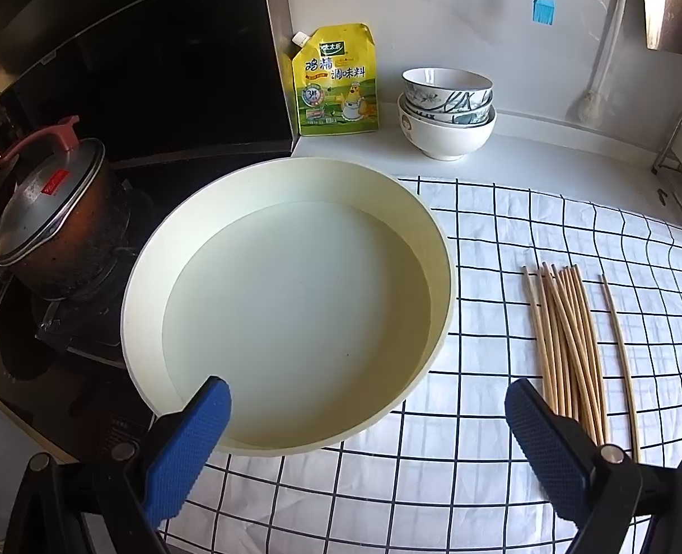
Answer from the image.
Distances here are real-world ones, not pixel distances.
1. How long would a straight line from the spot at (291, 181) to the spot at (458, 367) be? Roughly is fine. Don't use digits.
Twenty-five centimetres
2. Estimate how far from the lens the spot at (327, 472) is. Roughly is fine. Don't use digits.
Twenty-four centimetres
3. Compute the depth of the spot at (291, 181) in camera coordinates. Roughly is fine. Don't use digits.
Thirty-six centimetres
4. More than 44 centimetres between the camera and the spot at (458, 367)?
No
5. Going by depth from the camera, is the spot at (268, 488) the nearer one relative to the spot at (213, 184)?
Yes
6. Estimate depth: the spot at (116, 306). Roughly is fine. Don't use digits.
Thirty-two centimetres
